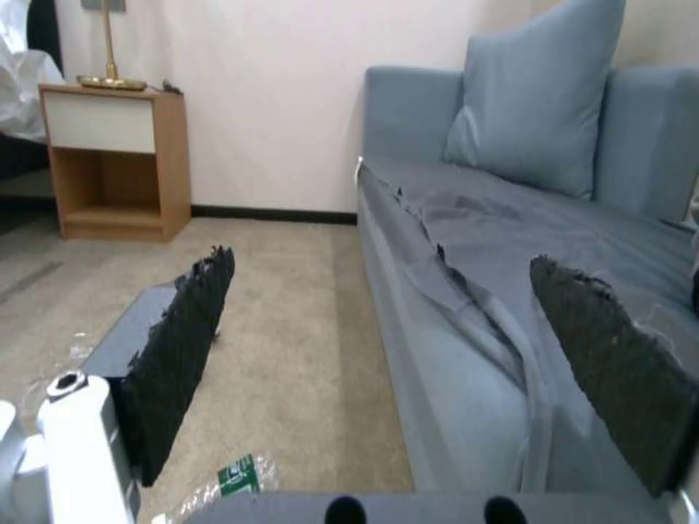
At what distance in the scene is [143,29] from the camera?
1.560m

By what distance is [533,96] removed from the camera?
1.131m

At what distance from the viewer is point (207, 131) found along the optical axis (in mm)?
1675

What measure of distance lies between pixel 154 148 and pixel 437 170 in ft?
3.505

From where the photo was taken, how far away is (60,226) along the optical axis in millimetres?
1389

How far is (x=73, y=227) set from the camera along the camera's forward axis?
55.35 inches

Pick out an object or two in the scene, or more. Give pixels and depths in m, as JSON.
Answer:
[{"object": "green label", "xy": [237, 476], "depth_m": 0.542}]

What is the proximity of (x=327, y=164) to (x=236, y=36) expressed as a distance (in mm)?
591

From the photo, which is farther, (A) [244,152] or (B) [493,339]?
(A) [244,152]

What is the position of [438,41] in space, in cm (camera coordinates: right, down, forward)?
(41.5, -78.4, 165.7)

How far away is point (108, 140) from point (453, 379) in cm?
146.6

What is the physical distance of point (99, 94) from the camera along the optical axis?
4.216 feet

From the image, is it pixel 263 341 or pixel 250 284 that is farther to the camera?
pixel 250 284

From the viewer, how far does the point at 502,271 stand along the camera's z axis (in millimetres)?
487

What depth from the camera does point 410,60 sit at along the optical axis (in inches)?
65.71

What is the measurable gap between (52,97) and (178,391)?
5.396 ft

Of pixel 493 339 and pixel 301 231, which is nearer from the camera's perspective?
pixel 493 339

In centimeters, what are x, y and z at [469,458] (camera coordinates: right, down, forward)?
(11.6, 14.3, 34.4)
